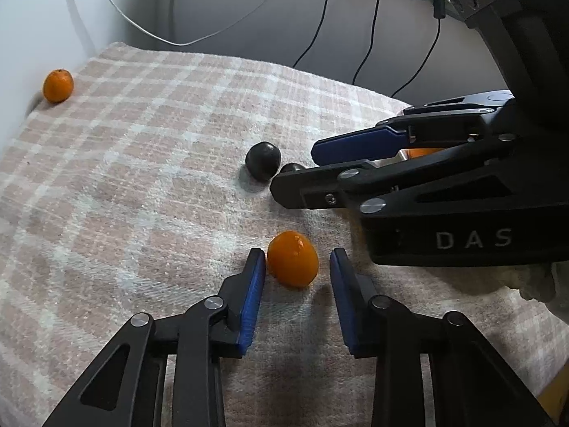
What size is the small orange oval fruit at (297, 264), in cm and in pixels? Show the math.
Actual size ≈ 2.9 cm
Edges: (272, 239), (313, 280)
Size in the image = √((313 − 272)² + (280 − 239)²) = 58 px
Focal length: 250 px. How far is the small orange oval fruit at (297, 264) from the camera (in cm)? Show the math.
Depth = focal length × actual size ÷ size in the image = 250 × 2.9 ÷ 58 = 12.5 cm
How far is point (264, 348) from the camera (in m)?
0.101
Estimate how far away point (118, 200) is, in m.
0.125
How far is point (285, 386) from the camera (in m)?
0.091
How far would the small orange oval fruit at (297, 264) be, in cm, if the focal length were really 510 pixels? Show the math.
Depth = focal length × actual size ÷ size in the image = 510 × 2.9 ÷ 58 = 25.5 cm
